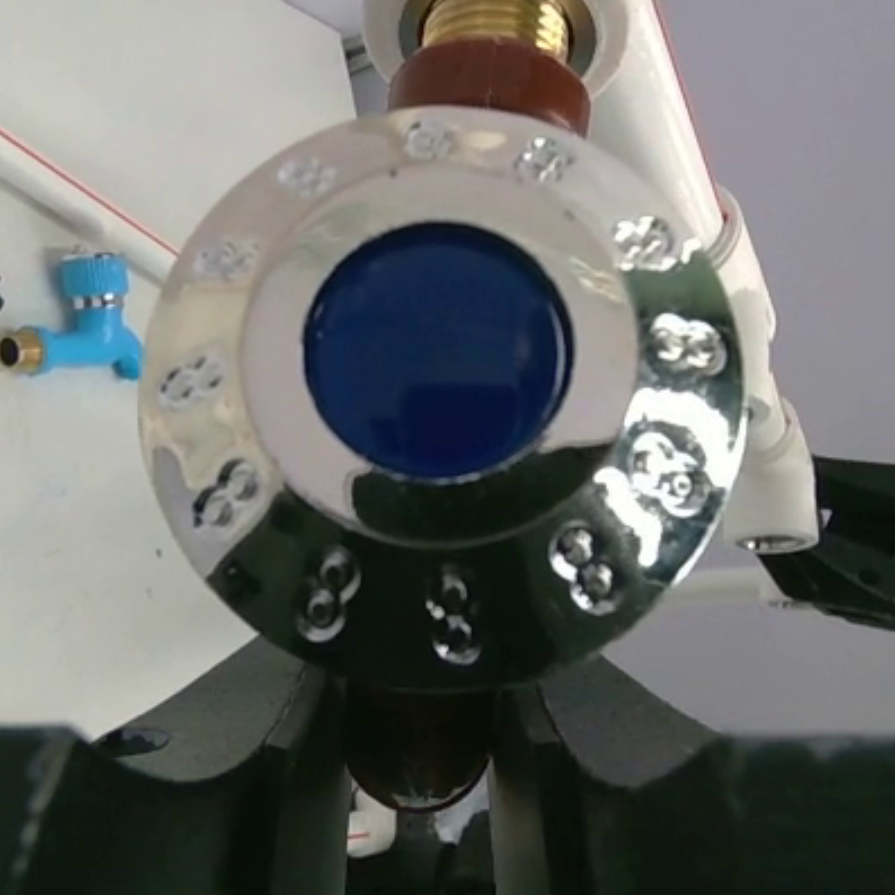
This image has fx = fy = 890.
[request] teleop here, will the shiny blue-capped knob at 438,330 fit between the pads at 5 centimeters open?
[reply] Yep
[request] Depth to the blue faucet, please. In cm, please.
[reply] Roughly 52.5 centimeters
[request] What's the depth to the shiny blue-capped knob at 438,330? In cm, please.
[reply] Roughly 7.7 centimeters
